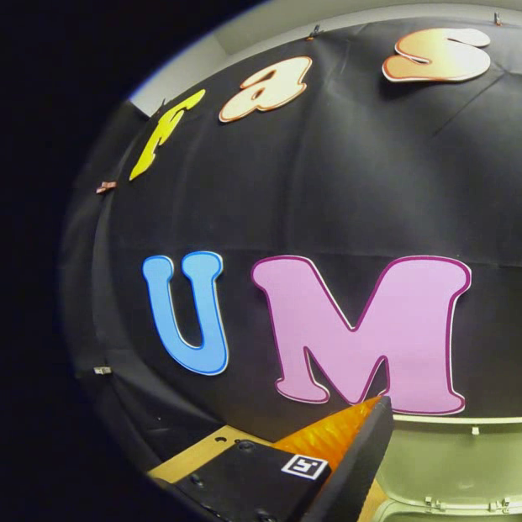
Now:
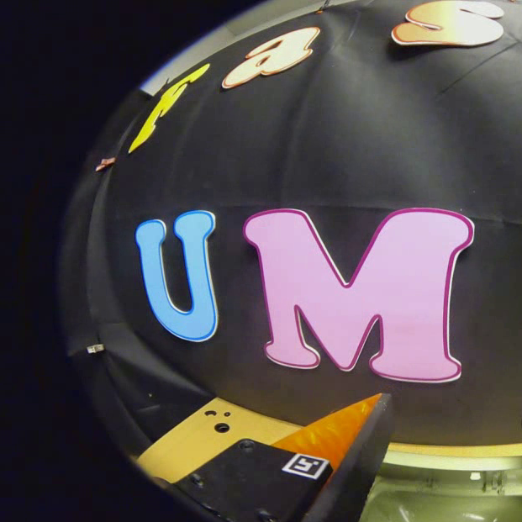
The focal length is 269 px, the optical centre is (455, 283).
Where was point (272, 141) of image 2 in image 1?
[273, 186]
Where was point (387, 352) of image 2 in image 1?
[393, 389]
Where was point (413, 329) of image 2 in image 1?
[417, 368]
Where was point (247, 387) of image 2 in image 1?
[257, 416]
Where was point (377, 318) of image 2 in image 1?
[382, 358]
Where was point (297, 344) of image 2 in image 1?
[308, 381]
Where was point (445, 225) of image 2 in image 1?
[443, 272]
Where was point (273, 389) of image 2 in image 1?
[283, 418]
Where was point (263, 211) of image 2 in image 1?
[269, 257]
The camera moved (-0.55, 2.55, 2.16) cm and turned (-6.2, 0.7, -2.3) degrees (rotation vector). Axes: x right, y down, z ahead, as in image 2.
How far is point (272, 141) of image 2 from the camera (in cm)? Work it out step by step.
In image 1: (273, 186)
Lens distortion: too large to triangulate
Estimated depth ≈ 28.7 cm
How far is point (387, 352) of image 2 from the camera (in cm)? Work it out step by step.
In image 1: (393, 389)
Lens distortion: too large to triangulate
Estimated depth ≈ 40.0 cm
